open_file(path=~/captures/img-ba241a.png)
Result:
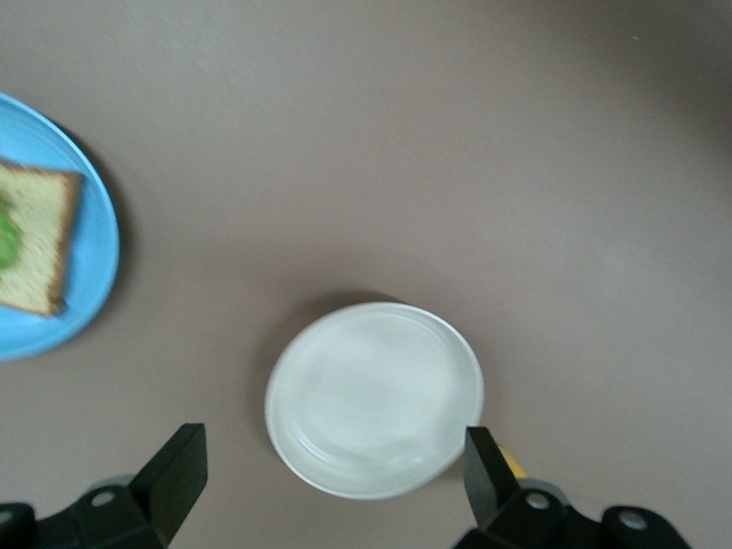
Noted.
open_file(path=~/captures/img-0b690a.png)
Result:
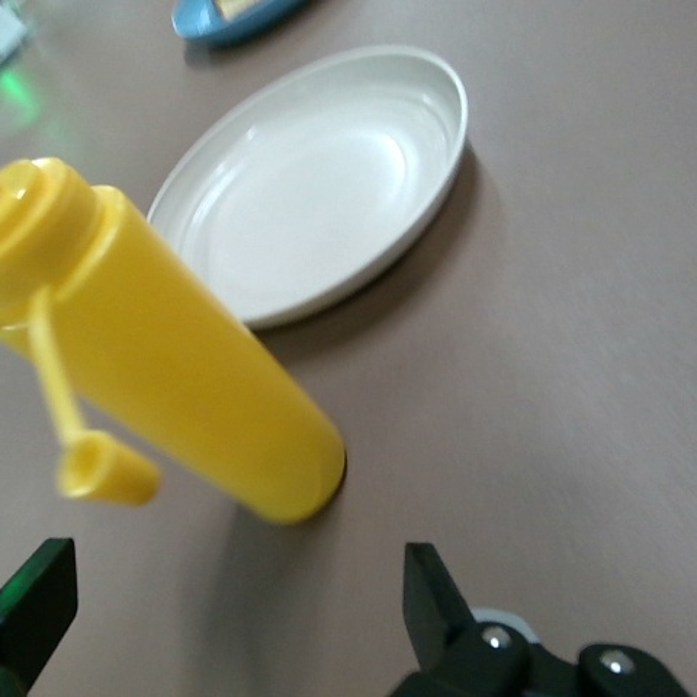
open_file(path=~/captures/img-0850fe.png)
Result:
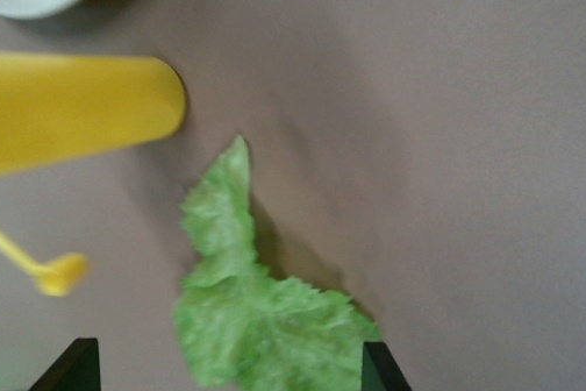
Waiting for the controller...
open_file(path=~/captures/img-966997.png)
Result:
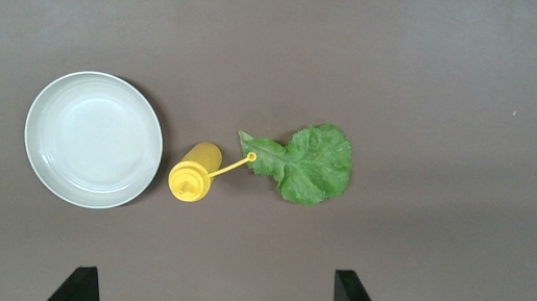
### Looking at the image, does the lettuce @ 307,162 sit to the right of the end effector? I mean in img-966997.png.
yes

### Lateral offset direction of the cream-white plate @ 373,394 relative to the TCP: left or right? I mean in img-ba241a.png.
right

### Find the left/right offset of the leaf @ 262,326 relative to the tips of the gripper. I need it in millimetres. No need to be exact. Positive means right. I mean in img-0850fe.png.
+10

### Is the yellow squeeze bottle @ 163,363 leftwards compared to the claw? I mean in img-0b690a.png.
yes

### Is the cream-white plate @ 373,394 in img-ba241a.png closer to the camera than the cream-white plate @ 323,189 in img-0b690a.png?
no

